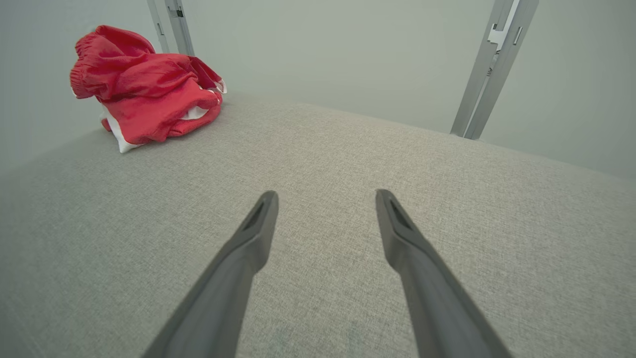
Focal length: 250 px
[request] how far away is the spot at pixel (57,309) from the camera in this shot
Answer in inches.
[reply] That's 7.5in.
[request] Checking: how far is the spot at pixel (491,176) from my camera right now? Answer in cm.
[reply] It's about 29.2cm away.
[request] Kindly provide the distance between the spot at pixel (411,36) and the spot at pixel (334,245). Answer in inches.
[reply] Just about 23.4in.
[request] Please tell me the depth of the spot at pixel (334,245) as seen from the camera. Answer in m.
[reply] Somewhere near 0.214m.
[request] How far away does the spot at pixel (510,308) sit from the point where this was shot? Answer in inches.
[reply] Its depth is about 6.8in.
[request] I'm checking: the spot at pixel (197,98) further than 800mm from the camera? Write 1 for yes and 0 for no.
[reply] 0
